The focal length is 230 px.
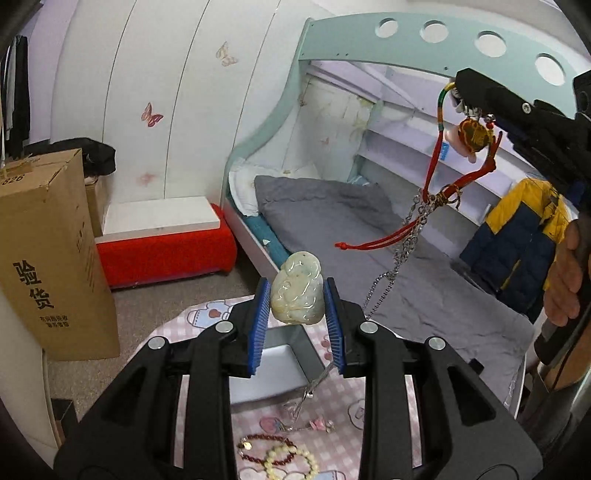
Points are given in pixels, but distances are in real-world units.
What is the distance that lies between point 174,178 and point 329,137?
114.7 centimetres

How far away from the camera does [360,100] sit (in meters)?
1.588

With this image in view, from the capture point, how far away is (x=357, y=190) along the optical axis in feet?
5.133

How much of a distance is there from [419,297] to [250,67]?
4.754 ft

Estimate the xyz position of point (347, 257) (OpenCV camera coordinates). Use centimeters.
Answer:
(22.1, 13.1, 98.7)

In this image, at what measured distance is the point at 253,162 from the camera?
1411 mm

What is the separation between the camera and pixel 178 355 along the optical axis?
0.209 ft

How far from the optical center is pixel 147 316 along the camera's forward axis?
91.5 cm

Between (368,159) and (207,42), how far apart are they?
1.482 metres

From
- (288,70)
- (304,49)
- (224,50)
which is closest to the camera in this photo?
(224,50)

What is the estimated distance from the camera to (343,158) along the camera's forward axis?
6.064 feet

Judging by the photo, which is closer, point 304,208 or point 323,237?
point 323,237

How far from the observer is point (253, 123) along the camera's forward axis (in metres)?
1.267

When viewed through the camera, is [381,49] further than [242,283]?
No

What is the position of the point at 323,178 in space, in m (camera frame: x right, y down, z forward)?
(0.208, -0.401, 1.843)

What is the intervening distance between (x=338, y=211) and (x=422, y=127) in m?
0.997

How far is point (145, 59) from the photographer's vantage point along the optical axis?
694 millimetres

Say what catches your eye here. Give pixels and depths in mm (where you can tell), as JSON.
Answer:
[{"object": "amber pendant", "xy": [472, 136], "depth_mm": 88}, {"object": "red bench", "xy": [166, 251], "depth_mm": 993}, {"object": "pale carved jade pendant", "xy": [296, 293], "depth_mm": 124}, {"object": "silver chain", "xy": [400, 251]}, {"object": "cardboard box", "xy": [48, 254]}, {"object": "grey metal tray", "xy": [269, 373], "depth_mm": 283}]
